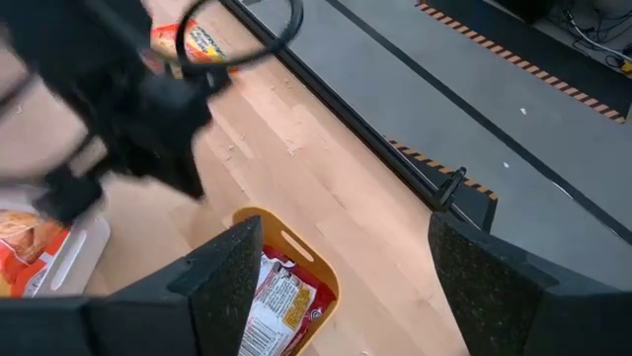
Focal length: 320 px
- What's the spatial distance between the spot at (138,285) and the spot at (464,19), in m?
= 2.656
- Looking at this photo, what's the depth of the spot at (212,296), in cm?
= 7.0
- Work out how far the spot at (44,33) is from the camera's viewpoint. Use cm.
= 15.4
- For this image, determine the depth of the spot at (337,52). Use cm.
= 189.1
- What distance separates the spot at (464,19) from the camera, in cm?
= 222.0
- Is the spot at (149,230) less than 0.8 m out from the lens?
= Yes.
